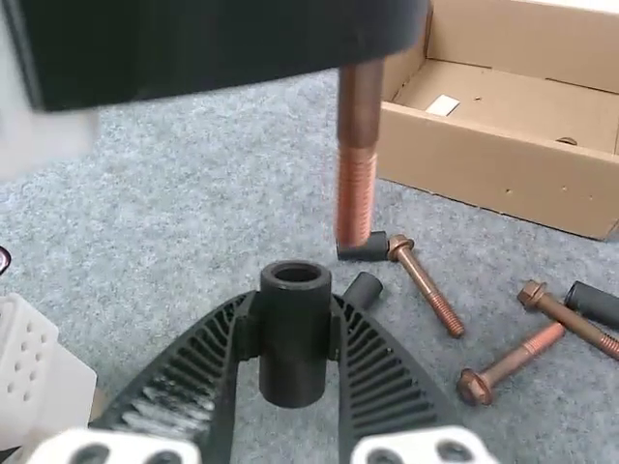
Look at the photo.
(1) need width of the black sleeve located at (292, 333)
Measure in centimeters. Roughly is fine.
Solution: Around 2 cm across.
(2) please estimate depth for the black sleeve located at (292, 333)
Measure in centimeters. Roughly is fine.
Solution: 11 cm, roughly.
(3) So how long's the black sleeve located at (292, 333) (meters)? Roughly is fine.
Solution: That's around 0.04 m.
